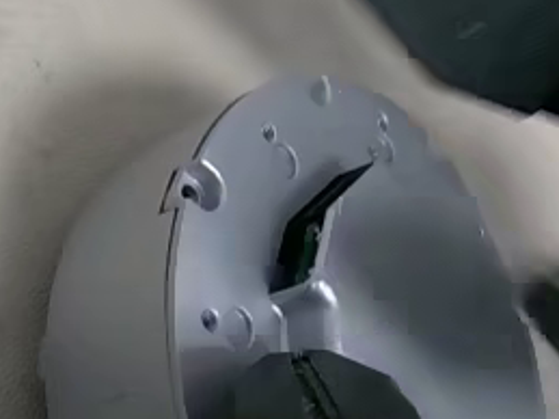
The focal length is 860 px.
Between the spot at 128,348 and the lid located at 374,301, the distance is 44 mm.
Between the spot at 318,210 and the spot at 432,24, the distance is 48 mm.
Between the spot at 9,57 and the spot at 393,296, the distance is 73 mm.
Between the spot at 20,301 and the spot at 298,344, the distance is 44 mm.
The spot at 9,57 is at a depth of 139 mm.
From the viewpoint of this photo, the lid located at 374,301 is 131 mm away.
